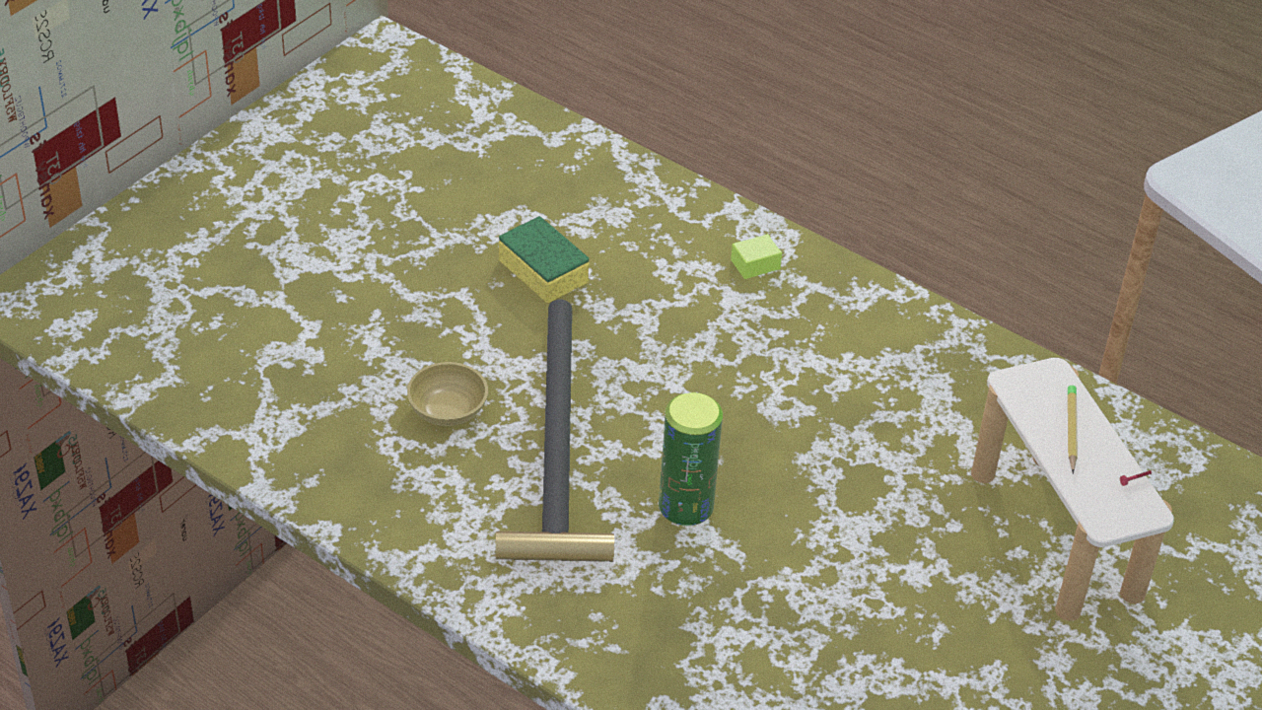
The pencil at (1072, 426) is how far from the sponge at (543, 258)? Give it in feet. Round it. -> 2
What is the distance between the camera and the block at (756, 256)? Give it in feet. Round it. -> 8
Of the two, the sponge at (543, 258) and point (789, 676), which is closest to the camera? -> point (789, 676)
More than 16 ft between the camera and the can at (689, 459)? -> No.
